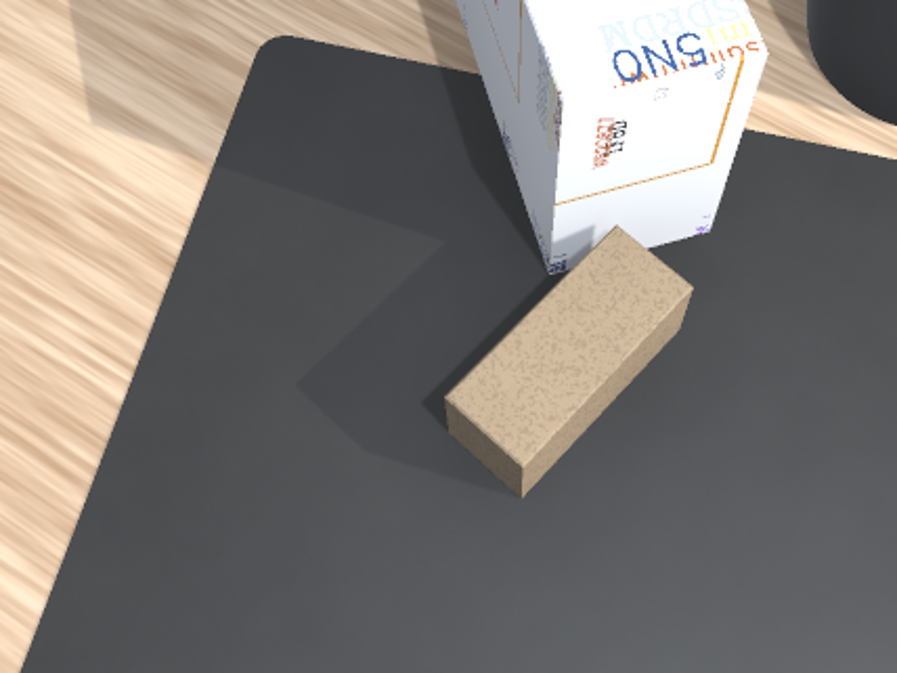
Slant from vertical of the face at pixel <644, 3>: 90°
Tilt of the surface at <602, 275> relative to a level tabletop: 0°
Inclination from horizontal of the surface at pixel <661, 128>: 90°
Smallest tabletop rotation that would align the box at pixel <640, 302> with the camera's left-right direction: 46°
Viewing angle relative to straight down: 21°
